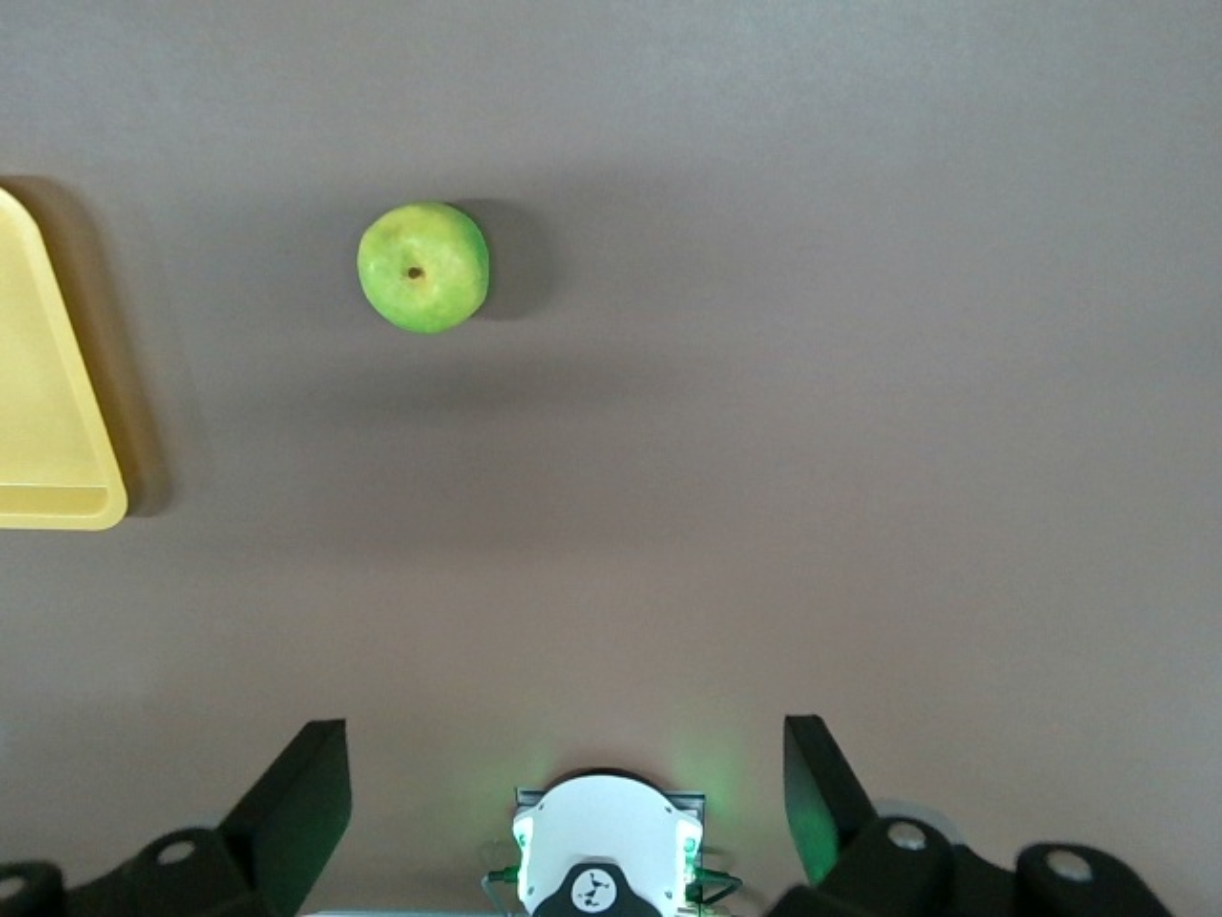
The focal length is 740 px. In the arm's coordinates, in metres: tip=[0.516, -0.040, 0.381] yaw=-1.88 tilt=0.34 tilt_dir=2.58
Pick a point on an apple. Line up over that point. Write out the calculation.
Apple: pixel (421, 268)
Spot straight below the gripper: (642, 308)
Error right in the picture ≈ -0.129 m
Error up in the picture ≈ 0.040 m
Picture right, in the arm's axes = (cos(yaw), sin(yaw)) = (cos(-1.88), sin(-1.88)) = (-0.304, -0.953)
Picture up, in the arm's axes = (-sin(yaw), cos(yaw)) = (0.953, -0.304)
Move = error right · picture right + error up · picture up = -0.129 · (-0.304, -0.953) + 0.040 · (0.953, -0.304) = (0.077, 0.111) m
Goal = tip + move = (0.516, -0.040) + (0.077, 0.111) = (0.593, 0.071) m
Distance to move = √(0.077² + 0.111²) = 0.135 m
Already lined up (within 0.02 m)? 0.135 ≥ 0.02, so no
